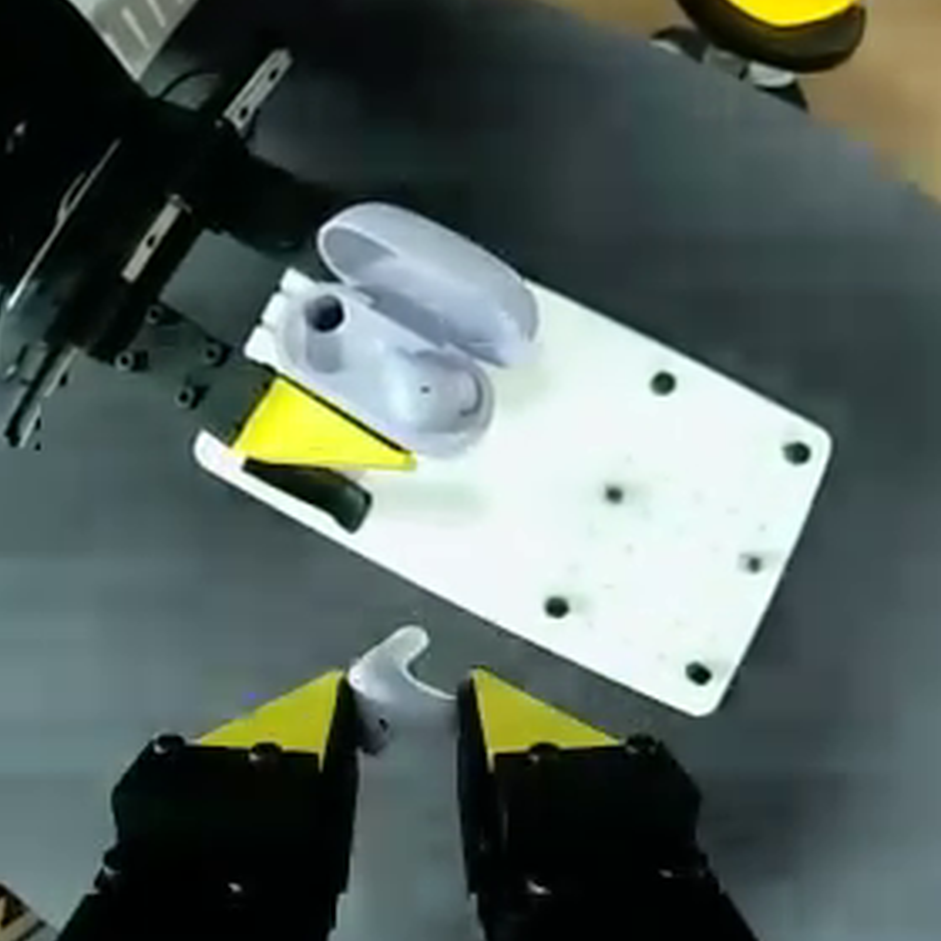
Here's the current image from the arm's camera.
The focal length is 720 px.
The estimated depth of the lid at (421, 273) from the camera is 13.8 centimeters.
